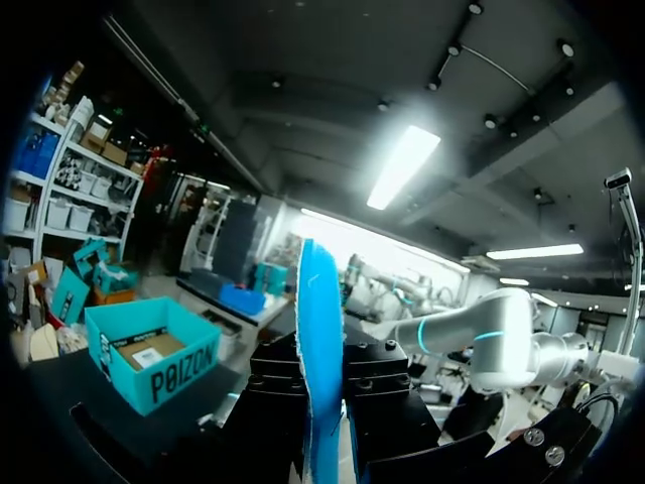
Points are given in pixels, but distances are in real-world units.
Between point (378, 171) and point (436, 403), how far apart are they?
3971mm

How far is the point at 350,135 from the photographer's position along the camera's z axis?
2.809 metres

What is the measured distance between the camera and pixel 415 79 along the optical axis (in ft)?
5.168

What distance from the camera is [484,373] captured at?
0.235 metres

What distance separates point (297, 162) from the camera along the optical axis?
493.1 centimetres

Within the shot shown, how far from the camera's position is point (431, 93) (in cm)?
167.1

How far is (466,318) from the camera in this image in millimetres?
341

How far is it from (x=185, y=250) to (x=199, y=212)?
3.070 ft

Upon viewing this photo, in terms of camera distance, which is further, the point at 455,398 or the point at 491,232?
the point at 491,232

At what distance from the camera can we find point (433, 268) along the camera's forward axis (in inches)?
228.06

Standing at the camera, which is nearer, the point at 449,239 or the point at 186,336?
the point at 186,336

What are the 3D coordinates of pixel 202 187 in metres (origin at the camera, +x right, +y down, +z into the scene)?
(-3.096, -1.500, 4.232)

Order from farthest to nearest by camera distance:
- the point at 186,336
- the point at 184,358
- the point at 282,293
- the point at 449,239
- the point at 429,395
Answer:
the point at 449,239
the point at 282,293
the point at 429,395
the point at 186,336
the point at 184,358

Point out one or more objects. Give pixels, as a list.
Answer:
- insole (319, 344)

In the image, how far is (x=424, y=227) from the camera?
5.777m

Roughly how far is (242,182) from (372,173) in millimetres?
3773

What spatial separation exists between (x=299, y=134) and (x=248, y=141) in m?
1.136

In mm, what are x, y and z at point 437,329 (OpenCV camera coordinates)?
(234, 176, 407)
